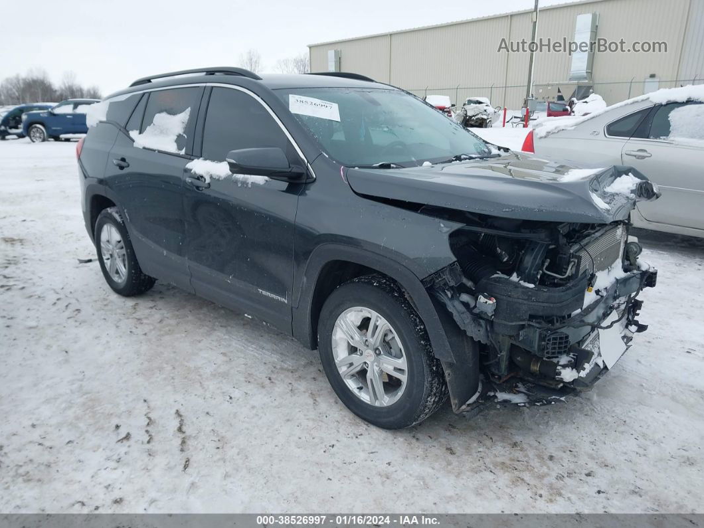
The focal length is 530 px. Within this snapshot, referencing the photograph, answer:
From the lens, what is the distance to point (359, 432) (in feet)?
9.12

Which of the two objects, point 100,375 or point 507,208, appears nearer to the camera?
point 507,208

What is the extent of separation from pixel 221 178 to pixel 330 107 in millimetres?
813

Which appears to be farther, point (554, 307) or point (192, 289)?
point (192, 289)

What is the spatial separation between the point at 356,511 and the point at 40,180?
1137cm

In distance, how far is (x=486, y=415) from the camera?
2943mm

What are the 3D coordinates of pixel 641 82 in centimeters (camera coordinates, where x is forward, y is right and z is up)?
(2983, 1645, 1032)

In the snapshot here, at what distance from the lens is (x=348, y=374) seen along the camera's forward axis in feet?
9.39

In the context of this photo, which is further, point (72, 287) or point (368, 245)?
point (72, 287)

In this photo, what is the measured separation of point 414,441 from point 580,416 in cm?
97

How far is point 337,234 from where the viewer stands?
2.68 m

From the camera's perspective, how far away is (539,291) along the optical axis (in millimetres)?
2291

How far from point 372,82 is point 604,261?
2282 mm

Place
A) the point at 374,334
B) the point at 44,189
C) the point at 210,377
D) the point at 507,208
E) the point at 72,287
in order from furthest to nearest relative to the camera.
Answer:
the point at 44,189 → the point at 72,287 → the point at 210,377 → the point at 374,334 → the point at 507,208

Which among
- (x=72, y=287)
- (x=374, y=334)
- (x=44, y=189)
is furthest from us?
(x=44, y=189)

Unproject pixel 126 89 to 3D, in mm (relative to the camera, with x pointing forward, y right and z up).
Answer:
(4555, -1953, 1513)

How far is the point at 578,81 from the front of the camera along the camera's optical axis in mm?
31797

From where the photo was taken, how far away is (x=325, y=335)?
2.90 meters

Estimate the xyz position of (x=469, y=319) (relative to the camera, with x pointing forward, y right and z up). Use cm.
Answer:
(235, 53, -25)

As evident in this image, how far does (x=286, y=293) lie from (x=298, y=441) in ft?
2.69

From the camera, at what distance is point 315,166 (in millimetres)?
2848

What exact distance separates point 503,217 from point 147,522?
6.53 feet

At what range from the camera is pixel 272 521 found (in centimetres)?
220
